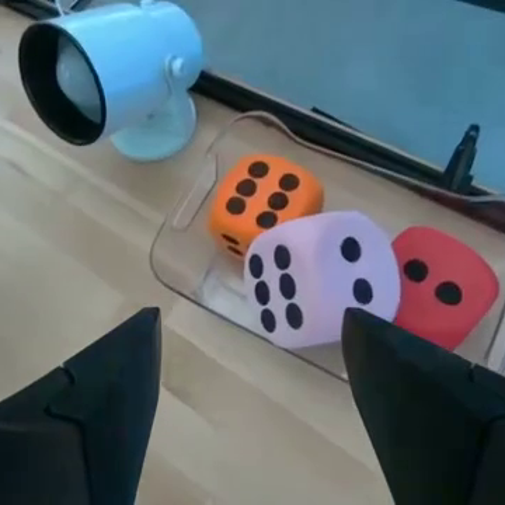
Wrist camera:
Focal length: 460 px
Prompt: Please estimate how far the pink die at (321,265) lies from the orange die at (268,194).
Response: 4.5 in.

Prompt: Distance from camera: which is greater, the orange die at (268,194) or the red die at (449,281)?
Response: The orange die.

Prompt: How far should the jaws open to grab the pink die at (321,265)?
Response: 4.1 in.

